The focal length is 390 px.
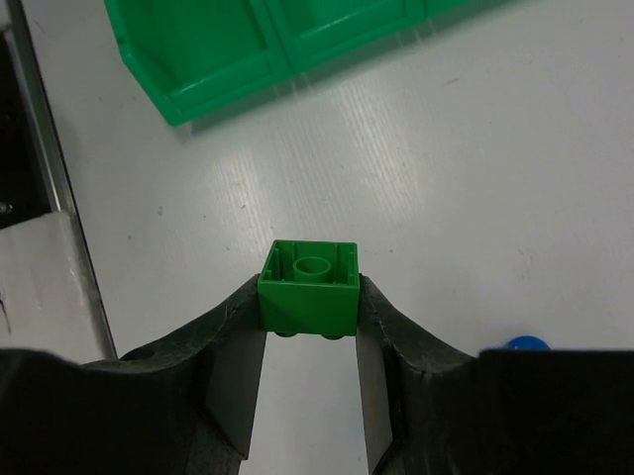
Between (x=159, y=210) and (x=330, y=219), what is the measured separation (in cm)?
16.7

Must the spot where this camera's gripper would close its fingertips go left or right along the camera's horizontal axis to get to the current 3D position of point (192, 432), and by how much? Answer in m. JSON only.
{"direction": "left", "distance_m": 0.018}

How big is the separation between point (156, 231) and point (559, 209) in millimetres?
368

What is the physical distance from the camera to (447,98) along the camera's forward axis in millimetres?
348

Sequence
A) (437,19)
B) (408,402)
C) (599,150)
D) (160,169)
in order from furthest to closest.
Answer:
(160,169) > (437,19) > (599,150) > (408,402)

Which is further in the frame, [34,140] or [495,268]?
[34,140]

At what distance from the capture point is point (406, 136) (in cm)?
35.1

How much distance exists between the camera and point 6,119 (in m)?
0.386

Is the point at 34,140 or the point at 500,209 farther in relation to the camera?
the point at 34,140

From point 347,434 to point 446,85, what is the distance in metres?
0.324

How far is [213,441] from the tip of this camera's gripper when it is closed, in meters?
0.077

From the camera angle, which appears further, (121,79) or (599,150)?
(121,79)

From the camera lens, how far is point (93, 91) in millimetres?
394

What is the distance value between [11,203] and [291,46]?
1.049 feet

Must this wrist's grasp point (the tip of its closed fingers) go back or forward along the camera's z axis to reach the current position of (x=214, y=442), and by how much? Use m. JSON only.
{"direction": "back", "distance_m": 0.070}

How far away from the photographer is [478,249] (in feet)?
1.106

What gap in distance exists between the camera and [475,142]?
0.343 meters

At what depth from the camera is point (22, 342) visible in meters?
0.385

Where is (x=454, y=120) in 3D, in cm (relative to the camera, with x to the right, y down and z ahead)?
(11.5, -10.3, 34.6)

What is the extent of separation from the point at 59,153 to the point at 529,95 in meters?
0.457

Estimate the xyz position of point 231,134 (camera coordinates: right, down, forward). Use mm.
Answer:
(-90, -97, 372)

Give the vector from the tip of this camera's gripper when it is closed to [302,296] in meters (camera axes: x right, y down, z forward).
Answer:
(-0.002, 0.001, -0.025)

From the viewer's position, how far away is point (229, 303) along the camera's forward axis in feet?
0.365

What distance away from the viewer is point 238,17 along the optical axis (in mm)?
376

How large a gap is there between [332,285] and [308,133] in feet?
0.868

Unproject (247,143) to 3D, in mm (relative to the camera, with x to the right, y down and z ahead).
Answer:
(-74, -87, 370)

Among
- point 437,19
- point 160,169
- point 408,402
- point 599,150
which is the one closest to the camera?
point 408,402
